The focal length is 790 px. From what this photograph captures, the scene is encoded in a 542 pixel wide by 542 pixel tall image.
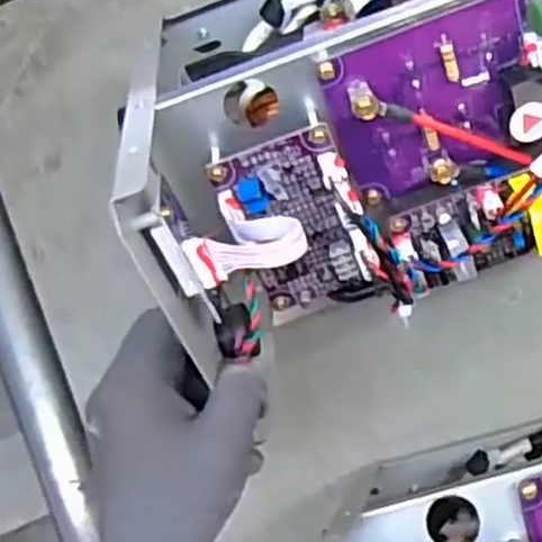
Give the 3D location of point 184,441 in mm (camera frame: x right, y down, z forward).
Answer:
(-35, 71, 348)

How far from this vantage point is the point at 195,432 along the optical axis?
1.151 feet

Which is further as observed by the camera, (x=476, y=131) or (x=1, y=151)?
(x=1, y=151)

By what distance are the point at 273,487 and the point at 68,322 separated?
181mm

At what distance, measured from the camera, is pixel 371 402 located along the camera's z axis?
540 mm

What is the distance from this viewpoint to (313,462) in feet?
1.794

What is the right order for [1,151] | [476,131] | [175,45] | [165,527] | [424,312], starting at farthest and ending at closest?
[1,151], [424,312], [175,45], [476,131], [165,527]

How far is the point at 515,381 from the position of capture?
511mm

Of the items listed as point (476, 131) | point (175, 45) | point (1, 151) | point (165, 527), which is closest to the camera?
point (165, 527)

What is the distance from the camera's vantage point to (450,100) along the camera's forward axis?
0.366 metres

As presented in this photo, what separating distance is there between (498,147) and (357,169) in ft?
0.230

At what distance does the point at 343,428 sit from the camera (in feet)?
1.783

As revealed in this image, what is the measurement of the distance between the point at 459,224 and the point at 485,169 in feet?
0.100

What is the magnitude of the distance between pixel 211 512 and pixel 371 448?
0.700 ft

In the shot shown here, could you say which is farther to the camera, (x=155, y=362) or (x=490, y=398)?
(x=490, y=398)

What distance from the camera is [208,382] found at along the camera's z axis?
0.359 m

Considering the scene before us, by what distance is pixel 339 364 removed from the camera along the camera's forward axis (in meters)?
0.551

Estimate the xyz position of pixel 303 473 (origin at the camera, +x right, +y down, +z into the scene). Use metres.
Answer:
(0.023, 0.135, 0.547)

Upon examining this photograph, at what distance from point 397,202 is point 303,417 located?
206mm

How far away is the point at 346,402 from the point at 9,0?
0.388 m

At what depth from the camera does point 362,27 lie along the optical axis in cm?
35.8

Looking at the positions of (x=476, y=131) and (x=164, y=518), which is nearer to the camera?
(x=164, y=518)

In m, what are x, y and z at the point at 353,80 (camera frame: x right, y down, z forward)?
(0.038, -0.087, 0.357)
